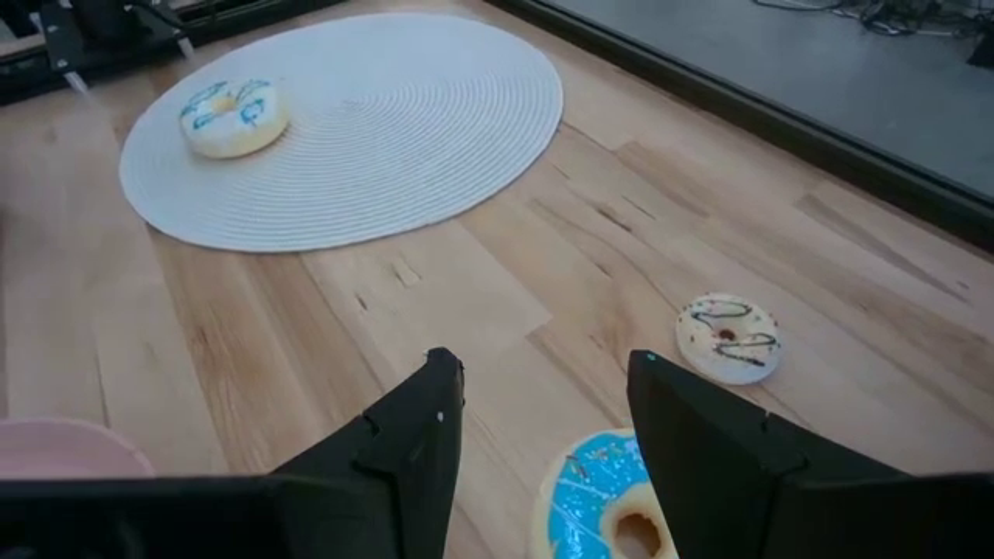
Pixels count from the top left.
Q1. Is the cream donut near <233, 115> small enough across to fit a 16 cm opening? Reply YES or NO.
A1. YES

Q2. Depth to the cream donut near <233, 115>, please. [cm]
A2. 38 cm

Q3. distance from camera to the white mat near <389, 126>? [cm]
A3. 41 cm

